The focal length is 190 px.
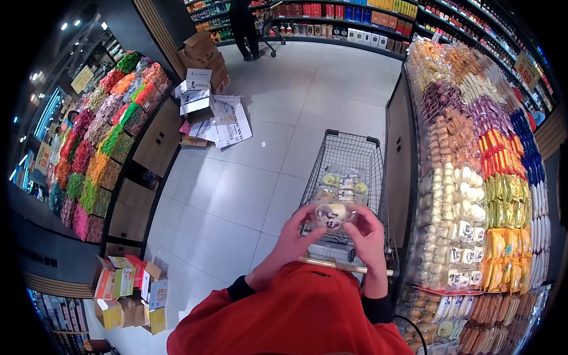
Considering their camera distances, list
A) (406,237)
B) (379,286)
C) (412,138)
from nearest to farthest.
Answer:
1. (379,286)
2. (406,237)
3. (412,138)

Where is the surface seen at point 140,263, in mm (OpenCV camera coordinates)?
(-1688, 966, 1471)

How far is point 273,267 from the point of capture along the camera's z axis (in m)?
0.367

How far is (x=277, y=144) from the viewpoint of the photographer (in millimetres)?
2017

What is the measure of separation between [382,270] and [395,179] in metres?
1.192

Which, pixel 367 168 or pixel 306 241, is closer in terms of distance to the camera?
pixel 306 241

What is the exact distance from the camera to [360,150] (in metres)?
1.213

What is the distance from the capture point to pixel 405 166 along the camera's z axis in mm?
1105

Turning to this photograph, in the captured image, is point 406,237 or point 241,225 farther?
point 241,225

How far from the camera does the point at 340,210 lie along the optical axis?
356mm

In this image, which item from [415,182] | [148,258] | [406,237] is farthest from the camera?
[148,258]

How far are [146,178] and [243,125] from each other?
1482 mm

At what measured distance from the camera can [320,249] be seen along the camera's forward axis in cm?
150.9

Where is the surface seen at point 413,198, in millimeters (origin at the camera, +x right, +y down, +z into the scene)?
(776, 120, 902)

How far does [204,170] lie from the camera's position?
6.514 ft

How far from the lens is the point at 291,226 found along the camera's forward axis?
372mm

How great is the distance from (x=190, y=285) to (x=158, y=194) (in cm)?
119.2

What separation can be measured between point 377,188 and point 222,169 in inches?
61.70

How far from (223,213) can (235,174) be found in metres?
0.434

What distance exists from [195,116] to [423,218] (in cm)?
243.8

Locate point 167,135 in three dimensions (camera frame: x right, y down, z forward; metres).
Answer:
(-1.469, -0.538, 1.955)

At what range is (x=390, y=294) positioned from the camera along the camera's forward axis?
67.6 centimetres

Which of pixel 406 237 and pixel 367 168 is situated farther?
pixel 367 168
